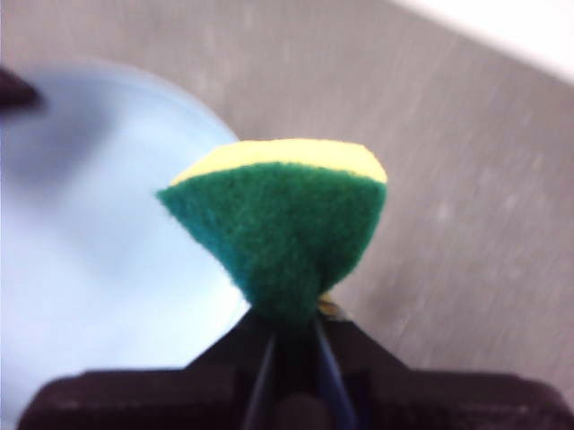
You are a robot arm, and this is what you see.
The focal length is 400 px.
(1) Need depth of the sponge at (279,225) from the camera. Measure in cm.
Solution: approximately 9.2 centimetres
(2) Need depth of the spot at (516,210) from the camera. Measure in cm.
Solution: approximately 45.6 centimetres
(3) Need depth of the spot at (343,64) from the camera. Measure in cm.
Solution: approximately 55.2 centimetres
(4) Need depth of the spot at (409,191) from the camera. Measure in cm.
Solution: approximately 45.1 centimetres
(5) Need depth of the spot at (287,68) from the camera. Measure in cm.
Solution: approximately 53.1 centimetres
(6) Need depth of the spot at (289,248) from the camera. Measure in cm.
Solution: approximately 9.4 centimetres
